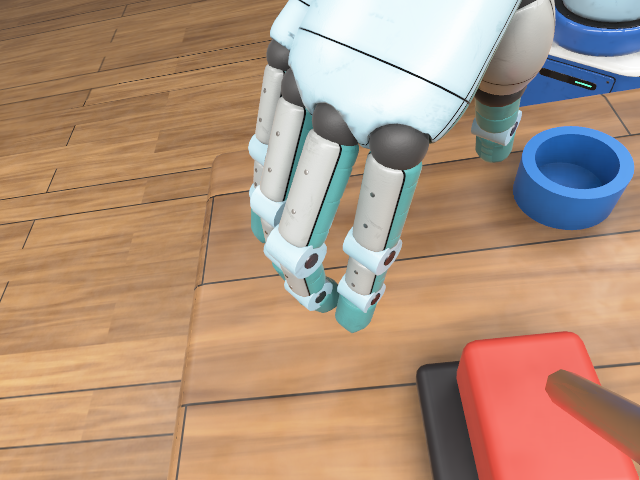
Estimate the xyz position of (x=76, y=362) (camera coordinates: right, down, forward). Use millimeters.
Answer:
(-739, 372, 1325)

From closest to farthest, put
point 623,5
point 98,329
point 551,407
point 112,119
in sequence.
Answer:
1. point 551,407
2. point 623,5
3. point 98,329
4. point 112,119

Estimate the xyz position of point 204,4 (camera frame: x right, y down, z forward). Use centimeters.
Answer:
(-66.7, -136.1, 252.3)

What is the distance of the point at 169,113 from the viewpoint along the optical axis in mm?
1973

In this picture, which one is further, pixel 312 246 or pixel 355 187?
pixel 355 187

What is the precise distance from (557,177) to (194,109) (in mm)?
1771

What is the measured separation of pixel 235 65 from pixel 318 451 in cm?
205.6

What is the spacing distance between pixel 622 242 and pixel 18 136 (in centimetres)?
243.0

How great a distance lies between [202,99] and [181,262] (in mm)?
886

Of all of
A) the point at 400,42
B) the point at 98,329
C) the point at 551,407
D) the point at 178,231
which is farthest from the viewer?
the point at 178,231

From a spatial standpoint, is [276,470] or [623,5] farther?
[623,5]

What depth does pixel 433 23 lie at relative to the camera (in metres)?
0.136

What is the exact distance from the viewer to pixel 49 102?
7.203 ft

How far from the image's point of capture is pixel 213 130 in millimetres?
1852

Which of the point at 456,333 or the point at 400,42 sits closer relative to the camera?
the point at 400,42

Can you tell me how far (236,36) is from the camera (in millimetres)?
2260

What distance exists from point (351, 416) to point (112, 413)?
1081mm

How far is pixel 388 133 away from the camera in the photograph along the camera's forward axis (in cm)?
14.5

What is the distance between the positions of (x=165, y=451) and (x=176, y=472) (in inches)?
34.38

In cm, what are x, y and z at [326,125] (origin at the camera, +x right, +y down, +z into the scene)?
(0.2, -4.1, 15.6)

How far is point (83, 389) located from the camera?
1.270m

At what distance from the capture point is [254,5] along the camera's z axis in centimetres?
241.7

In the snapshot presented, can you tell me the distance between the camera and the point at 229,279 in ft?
1.588
